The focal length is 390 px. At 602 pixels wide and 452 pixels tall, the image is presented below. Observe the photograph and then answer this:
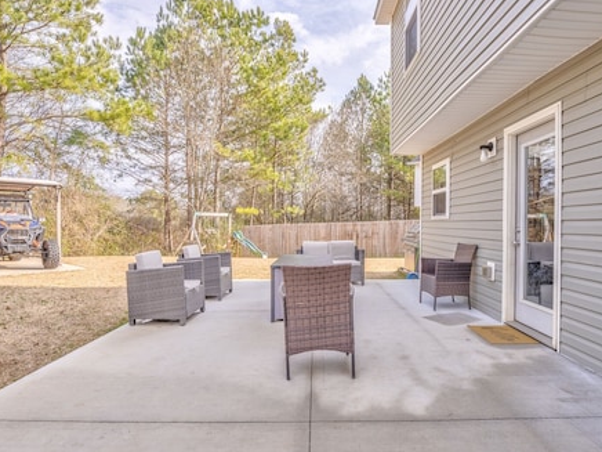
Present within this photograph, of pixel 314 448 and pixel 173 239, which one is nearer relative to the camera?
pixel 314 448

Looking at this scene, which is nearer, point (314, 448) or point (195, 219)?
point (314, 448)

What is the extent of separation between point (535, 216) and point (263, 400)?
327cm

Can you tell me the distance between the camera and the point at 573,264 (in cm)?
307

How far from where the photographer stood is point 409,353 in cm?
332

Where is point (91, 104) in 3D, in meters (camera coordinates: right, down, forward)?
(-6.06, -3.55, 11.84)

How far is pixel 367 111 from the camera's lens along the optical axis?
18.0 m

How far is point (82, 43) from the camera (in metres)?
10.7

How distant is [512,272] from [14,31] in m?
12.6

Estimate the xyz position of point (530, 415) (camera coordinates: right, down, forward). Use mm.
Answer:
(1361, 1116, 2192)

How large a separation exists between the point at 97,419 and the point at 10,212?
9.09m

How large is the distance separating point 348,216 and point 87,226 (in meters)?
10.7

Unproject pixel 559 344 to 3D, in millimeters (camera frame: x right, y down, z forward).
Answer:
(2269, 1039, 3234)

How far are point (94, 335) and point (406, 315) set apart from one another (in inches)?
138

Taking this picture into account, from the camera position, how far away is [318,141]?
17.7 metres

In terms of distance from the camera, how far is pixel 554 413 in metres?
2.20

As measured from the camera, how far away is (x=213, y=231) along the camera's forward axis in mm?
14072

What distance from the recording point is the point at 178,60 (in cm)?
1302

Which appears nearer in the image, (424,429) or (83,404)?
(424,429)

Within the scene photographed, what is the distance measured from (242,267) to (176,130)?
6088mm

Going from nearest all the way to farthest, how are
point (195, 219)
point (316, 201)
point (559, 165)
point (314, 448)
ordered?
point (314, 448)
point (559, 165)
point (195, 219)
point (316, 201)

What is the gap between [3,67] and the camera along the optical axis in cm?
989

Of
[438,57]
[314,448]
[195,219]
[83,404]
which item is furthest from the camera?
[195,219]
